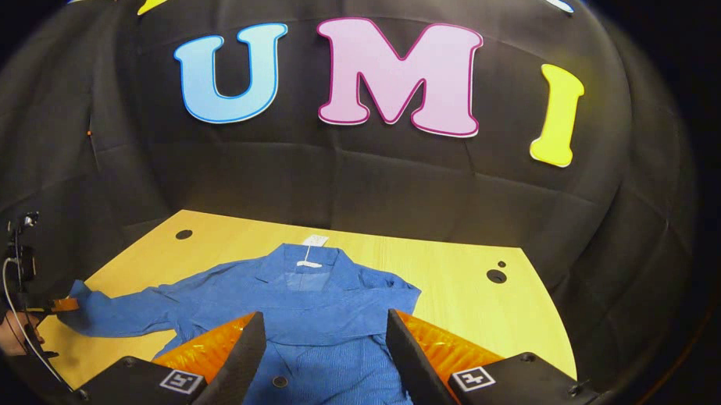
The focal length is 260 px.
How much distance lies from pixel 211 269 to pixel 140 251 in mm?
276

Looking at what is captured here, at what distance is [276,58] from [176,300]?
65.1 cm

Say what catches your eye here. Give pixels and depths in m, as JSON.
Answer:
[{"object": "wooden table", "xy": [458, 282], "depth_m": 0.522}, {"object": "blue striped jacket", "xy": [317, 337], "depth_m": 0.340}]

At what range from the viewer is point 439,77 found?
0.47m

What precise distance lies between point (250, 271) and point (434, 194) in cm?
48.5

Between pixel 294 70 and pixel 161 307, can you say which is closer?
pixel 161 307

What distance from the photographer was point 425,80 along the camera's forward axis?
47.4cm

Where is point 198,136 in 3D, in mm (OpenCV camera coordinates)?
(-450, -226, 586)

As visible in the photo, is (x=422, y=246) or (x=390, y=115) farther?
(x=422, y=246)

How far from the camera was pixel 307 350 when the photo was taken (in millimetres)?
312

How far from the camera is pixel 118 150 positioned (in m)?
0.55

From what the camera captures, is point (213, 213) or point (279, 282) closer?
point (279, 282)

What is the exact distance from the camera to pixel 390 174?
0.61 m

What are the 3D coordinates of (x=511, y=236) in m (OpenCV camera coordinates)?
(0.459, 0.105, 0.655)

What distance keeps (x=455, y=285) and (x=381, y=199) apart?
0.994ft

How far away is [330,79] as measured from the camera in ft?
1.65

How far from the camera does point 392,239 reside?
68.6cm

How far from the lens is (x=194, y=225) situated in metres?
0.66
